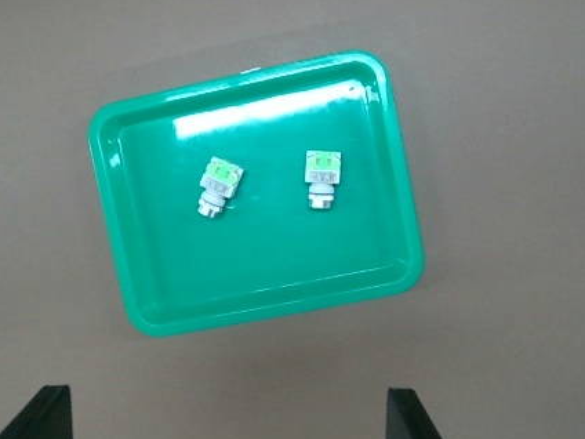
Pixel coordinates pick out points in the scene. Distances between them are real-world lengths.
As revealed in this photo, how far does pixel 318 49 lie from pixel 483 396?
0.444 m

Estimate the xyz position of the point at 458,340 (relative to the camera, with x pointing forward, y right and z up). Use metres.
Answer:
(0.632, 0.191, -0.139)

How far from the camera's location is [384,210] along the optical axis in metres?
0.615

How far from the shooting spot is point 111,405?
0.654 m

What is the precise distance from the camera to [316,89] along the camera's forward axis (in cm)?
59.9

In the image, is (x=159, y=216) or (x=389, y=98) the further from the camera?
(x=159, y=216)

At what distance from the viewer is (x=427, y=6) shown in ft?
1.924

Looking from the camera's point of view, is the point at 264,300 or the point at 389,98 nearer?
the point at 389,98

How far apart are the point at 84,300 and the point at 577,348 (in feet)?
1.896

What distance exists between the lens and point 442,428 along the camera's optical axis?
0.646 m

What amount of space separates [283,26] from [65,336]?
451mm

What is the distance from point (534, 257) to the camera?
0.616 m

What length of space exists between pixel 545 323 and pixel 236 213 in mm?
375

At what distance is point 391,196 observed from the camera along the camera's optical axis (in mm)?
604

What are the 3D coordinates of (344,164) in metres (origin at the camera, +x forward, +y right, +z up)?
(0.608, 0.058, 0.062)

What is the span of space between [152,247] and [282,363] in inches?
8.11

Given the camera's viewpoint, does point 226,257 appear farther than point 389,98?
Yes

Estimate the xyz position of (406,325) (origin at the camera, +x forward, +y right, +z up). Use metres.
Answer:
(0.631, 0.131, -0.121)

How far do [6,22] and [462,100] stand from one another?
0.534 metres

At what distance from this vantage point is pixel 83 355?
2.124ft

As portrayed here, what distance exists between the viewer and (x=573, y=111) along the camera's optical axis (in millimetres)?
593
